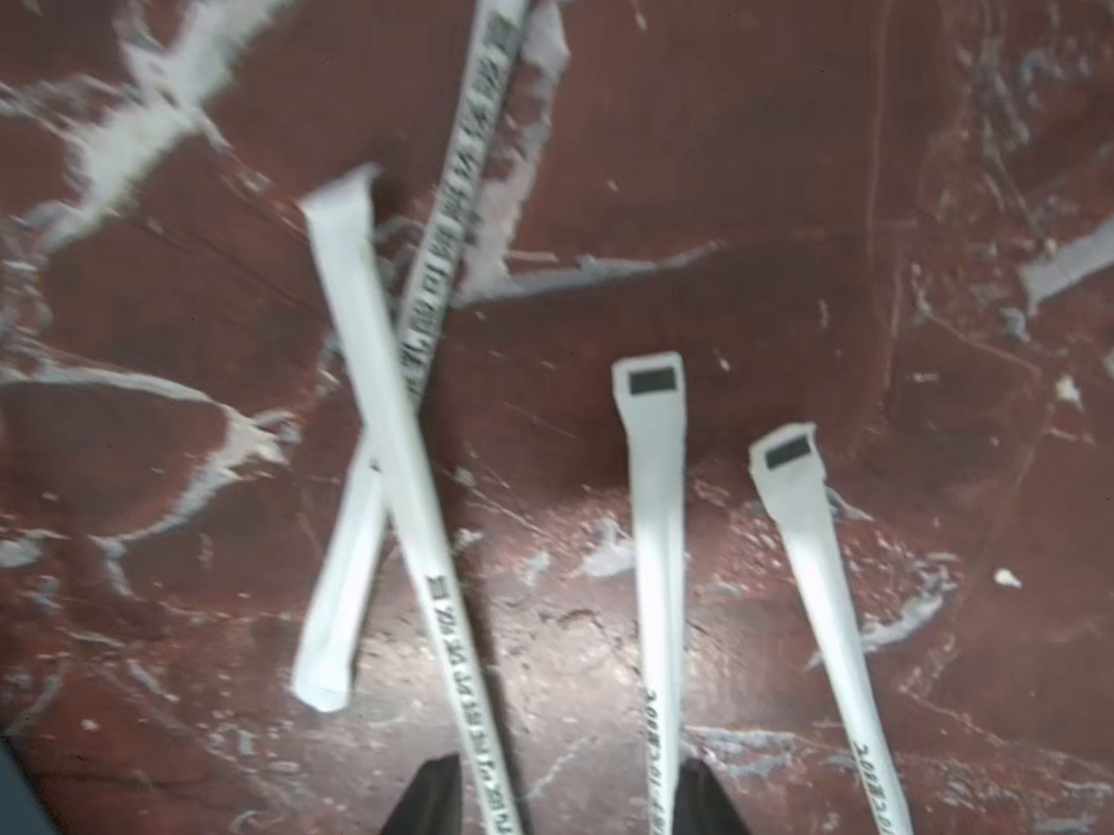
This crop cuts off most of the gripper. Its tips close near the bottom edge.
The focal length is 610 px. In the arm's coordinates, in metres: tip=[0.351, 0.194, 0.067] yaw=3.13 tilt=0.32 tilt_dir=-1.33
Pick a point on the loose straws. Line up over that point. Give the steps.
Loose straws: pixel (657, 566)
Where the gripper would land: (584, 629)
Gap right in the picture ≈ 0.017 m
Gap up in the picture ≈ 0.016 m
Picture right, in the arm's axes = (cos(yaw), sin(yaw)) = (cos(3.13), sin(3.13)) = (-1.000, 0.012)
Picture up, in the arm's axes = (-sin(yaw), cos(yaw)) = (-0.012, -1.000)
Move = gap right × picture right + gap up × picture up = 0.017 × (-1.000, 0.012) + 0.016 × (-0.012, -1.000) = (-0.017, -0.016) m
Goal = tip + move = (0.351, 0.194) + (-0.017, -0.016) = (0.334, 0.178) m
Distance to move = √((-0.017)² + (-0.016)²) = 0.023 m
Lined up to begin with (within 0.02 m)? 0.023 ≥ 0.02, so no
